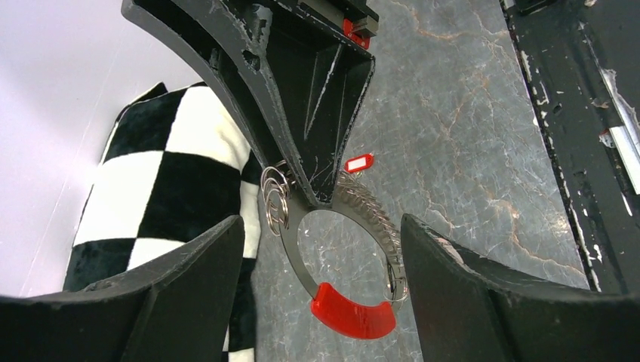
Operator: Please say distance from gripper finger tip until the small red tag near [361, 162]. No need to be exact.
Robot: 34 cm.
